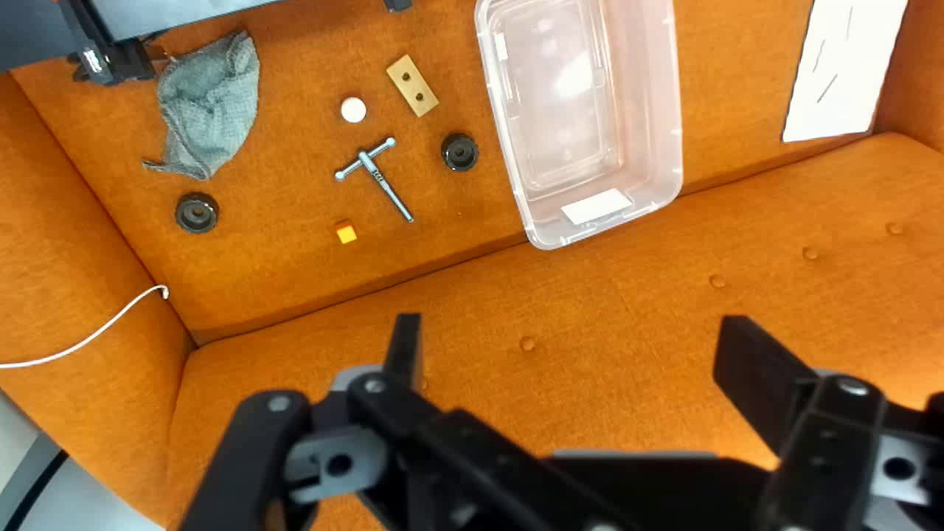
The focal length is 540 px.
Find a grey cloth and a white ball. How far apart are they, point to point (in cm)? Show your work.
Grey cloth: at (208, 85), depth ≈ 74.6 cm
White ball: at (352, 108), depth ≈ 80.1 cm
Offset in the image plane ≈ 18.6 cm
Depth offset = 80.1 - 74.6 = 5.5 cm
Straight-line distance = √(offset in the image plane² + depth offset²) = √(18.6² + 5.5²) = 19.4 cm
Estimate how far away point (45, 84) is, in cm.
72.5
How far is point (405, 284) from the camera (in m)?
0.943
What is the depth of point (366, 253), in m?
0.943
